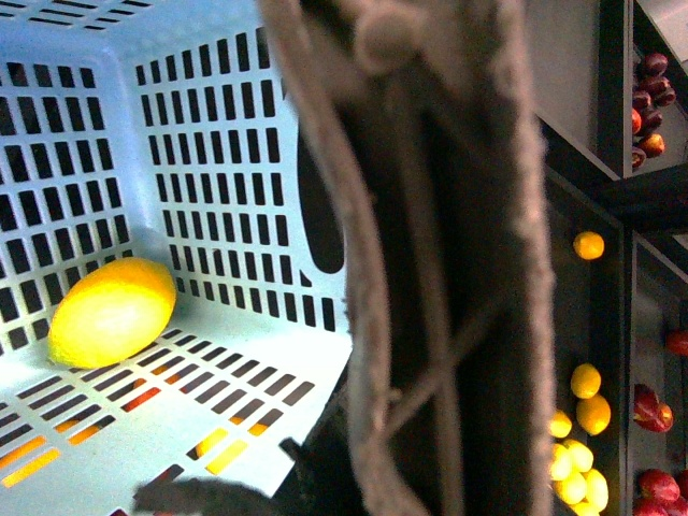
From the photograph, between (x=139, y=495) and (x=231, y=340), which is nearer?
(x=139, y=495)

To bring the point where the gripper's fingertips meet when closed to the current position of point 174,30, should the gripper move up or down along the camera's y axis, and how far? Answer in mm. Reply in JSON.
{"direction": "up", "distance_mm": 164}

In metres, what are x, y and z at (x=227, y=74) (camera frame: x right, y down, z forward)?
(-0.070, -0.115, 0.258)

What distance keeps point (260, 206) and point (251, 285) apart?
0.196 feet

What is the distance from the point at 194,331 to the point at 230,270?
0.05 meters

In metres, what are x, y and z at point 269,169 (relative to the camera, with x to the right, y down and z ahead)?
(-0.046, -0.059, 0.268)

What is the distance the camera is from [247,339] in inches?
12.08

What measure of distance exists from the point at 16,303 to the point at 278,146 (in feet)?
0.63

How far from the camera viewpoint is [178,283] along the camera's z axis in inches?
13.16

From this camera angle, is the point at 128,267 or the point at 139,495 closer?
the point at 139,495

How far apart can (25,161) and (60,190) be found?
24mm

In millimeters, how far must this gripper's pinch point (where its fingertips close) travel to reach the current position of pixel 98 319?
219

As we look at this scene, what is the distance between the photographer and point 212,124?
0.27 metres

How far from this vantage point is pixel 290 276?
0.958 feet

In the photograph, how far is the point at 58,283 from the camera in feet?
0.90

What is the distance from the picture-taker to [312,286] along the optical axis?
0.29 m

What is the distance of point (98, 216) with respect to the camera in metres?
0.29

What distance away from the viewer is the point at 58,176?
269 millimetres

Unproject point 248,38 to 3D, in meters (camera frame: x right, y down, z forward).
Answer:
(-0.054, -0.129, 0.244)

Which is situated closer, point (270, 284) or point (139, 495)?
point (139, 495)

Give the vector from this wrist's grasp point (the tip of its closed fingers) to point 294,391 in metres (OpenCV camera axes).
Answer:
(-0.039, 0.055, 0.156)

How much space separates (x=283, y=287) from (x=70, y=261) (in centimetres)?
13.9

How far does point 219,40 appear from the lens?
254 millimetres

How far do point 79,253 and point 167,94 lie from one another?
0.12 meters

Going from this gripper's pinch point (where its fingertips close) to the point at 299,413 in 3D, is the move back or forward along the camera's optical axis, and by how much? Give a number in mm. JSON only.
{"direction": "forward", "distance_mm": 140}
